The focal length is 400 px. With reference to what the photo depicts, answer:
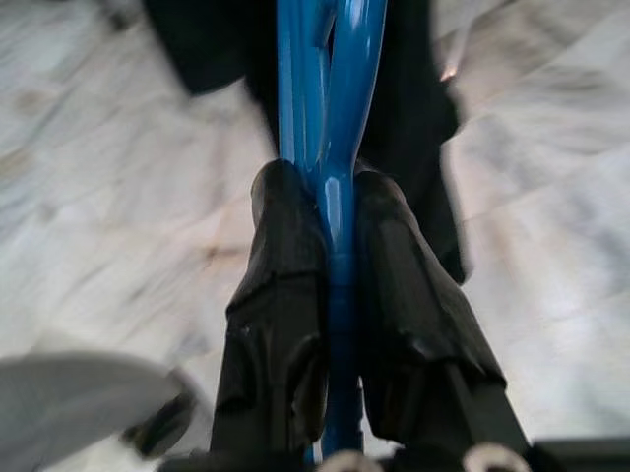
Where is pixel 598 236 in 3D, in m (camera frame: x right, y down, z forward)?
(0.601, 0.008, 0.841)

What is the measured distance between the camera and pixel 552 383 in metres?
0.726

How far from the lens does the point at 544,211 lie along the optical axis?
88.8 cm

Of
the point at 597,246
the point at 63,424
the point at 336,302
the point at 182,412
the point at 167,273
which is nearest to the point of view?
the point at 336,302

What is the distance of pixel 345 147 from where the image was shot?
80mm

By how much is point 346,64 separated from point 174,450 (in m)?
0.528

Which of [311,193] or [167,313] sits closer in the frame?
[311,193]

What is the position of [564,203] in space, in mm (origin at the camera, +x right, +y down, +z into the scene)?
(557, -66, 888)

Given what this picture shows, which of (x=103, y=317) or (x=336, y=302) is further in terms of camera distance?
(x=103, y=317)

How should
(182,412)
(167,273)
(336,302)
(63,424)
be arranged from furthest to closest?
(167,273) → (182,412) → (63,424) → (336,302)

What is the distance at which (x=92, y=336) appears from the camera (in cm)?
95.3

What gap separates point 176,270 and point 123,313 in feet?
0.520

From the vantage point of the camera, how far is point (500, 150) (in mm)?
988

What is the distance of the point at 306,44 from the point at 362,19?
3.1cm

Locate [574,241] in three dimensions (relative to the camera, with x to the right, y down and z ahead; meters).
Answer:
(0.553, 0.019, 0.847)

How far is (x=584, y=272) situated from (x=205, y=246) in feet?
2.829

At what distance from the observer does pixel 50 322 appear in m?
1.000

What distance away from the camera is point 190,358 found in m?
0.880

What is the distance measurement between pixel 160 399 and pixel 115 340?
0.554 metres

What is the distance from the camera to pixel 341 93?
0.243 ft

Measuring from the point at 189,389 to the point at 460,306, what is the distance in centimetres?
52.8

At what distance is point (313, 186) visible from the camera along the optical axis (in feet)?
0.270
